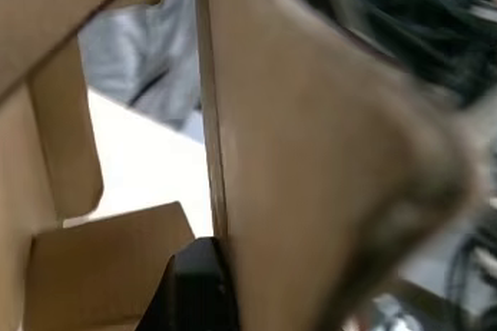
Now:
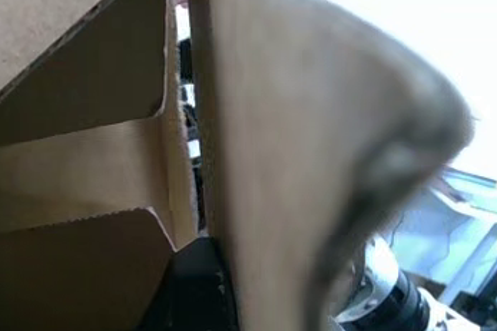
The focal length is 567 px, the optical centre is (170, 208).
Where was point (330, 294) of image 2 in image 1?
on the gripper
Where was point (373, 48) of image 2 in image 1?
on the gripper
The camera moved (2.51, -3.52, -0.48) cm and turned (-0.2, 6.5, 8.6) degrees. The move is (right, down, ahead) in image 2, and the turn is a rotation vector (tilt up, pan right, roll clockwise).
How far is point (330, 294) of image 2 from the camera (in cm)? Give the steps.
Match in image 1: it moves with the camera, so can't triangulate
Depth by eye ≈ 5.3 cm
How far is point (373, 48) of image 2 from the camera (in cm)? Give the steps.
Match in image 1: it moves with the camera, so can't triangulate
Depth by eye ≈ 4.7 cm
